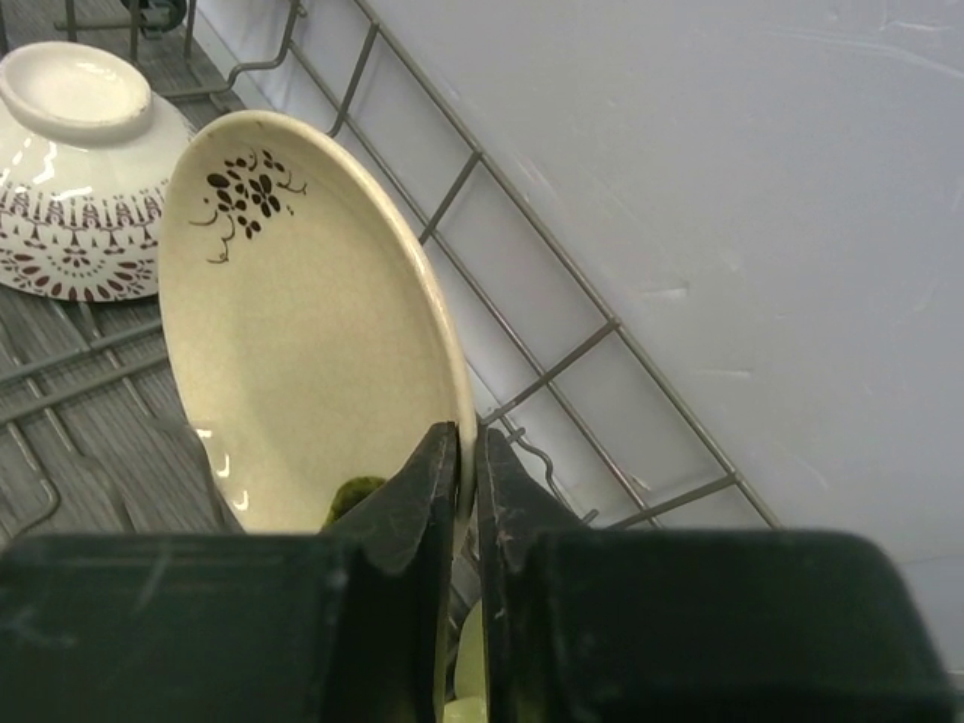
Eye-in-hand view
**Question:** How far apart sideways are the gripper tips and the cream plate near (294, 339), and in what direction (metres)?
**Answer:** 0.057 to the left

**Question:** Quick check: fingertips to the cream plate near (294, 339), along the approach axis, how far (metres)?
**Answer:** 0.051

